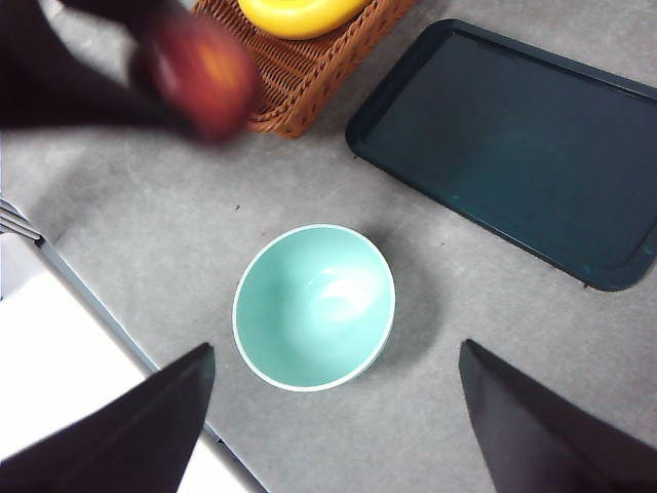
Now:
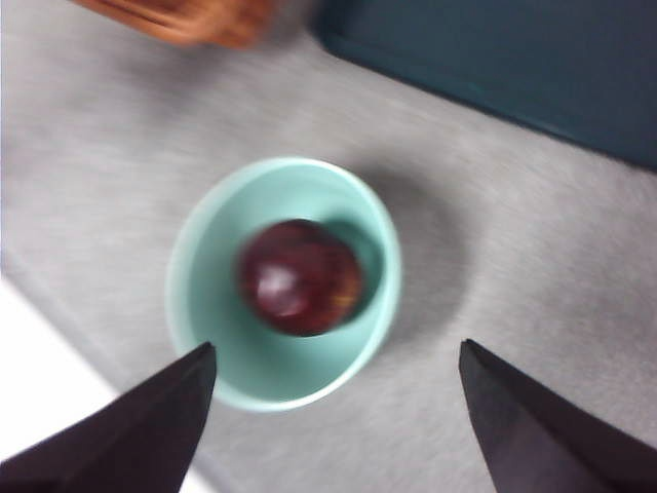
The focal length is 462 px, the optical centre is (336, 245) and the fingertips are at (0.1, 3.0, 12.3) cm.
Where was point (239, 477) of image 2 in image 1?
[252, 454]
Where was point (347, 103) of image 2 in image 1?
[363, 190]
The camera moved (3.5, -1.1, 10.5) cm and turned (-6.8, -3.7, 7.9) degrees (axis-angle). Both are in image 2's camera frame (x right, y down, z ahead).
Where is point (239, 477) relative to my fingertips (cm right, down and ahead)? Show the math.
In image 1: (252, 454)
Lens distortion: small
With the camera's turn undone = (252, 454) rotated by (6.8, 3.7, -7.9) degrees = (310, 397)
Shift in y = 397 - 477 = -80 px
Pixels from centre = 397 - 245 = 152 px
Depth = (focal length * move down - pixels from centre * move ahead) / shift = (462 * (-1.1) - 152 * 10.5) / (-80) = (-508.2 - 1596) / (-80) = -2104.2 / (-80) = 26.3 cm
Right of the camera = (x - centre x) * depth / focal length = (239 - 336) * 26.3 / 462 = -5.5 cm
Down from the camera = (y - centre y) * depth / focal length = (477 - 245) * 26.3 / 462 = 13.2 cm
Offset = (right, down, depth) - fingertips = (-5.5, 13.2, 26.3) - (0.1, 3.0, 12.3) = (-5.6, 10.2, 14.0) cm
Would the fingertips close on that exact spot? no
